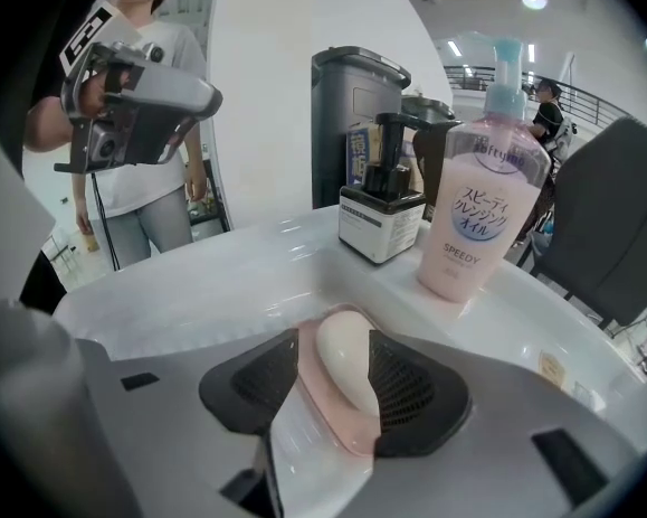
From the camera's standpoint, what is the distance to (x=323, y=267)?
0.17m

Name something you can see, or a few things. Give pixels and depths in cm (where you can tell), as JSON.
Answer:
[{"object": "black-and-white dispenser", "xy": [383, 218], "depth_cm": 13.5}, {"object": "pink pump bottle", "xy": [482, 204], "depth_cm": 7.8}, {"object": "pink soap dish", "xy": [336, 429]}]

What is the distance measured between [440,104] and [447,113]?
14.6 centimetres

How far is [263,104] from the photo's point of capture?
27.7 cm

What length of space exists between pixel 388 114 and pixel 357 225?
10.5 centimetres

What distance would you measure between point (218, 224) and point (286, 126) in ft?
4.96

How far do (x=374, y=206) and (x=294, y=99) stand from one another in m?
0.39

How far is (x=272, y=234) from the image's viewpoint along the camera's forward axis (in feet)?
0.66

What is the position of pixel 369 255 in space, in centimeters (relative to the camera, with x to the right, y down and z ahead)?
(4.6, -0.3, 16.5)

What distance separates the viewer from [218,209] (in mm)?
1430

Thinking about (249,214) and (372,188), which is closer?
(372,188)

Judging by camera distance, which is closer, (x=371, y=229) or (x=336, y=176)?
(x=371, y=229)

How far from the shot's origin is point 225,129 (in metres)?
0.27

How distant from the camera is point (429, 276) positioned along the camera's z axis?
13.3cm

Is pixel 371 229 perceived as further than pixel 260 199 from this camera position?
No

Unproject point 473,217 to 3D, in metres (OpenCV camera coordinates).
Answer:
(0.098, -0.026, 0.086)

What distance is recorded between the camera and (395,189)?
137 mm

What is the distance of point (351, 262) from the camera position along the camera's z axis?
169mm
